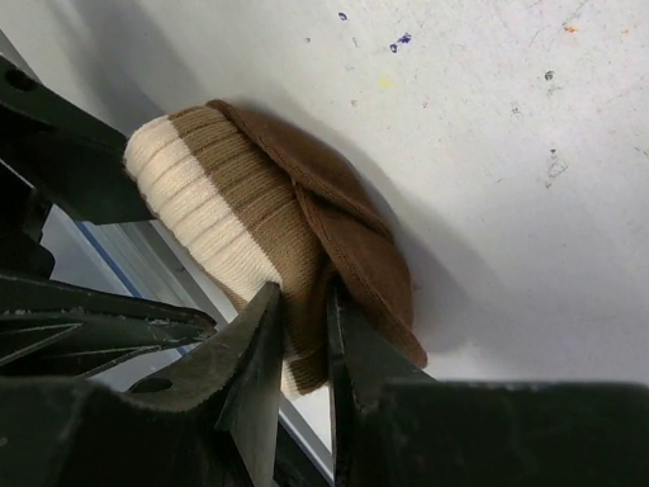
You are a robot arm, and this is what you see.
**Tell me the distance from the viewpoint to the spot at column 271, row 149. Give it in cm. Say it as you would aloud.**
fourteen centimetres

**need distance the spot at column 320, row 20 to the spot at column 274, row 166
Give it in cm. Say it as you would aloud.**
four centimetres

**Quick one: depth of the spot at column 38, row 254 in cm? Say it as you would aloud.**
nineteen centimetres

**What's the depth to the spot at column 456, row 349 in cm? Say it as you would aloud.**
sixteen centimetres

